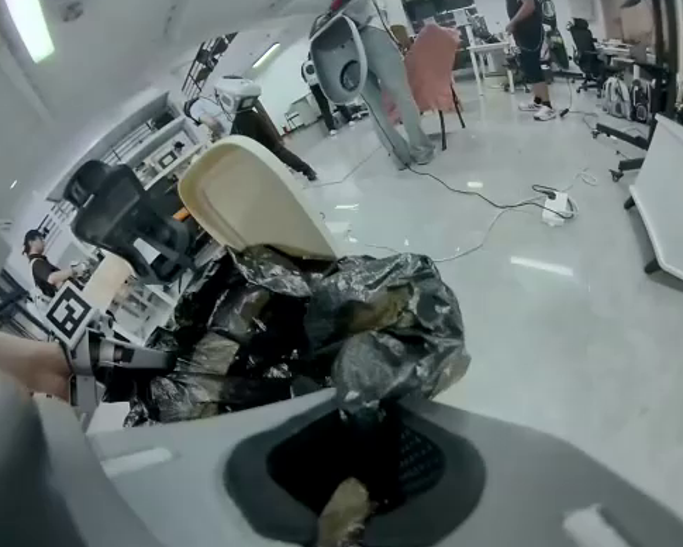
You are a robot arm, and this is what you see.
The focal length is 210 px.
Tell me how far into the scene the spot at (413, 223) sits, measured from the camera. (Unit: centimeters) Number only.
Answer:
99.5
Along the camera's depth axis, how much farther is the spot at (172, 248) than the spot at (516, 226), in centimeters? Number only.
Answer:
44.4
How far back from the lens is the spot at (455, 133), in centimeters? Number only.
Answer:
159.0
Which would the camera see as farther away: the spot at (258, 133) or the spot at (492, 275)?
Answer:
spot at (258, 133)
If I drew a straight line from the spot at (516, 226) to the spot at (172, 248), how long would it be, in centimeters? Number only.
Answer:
180.8
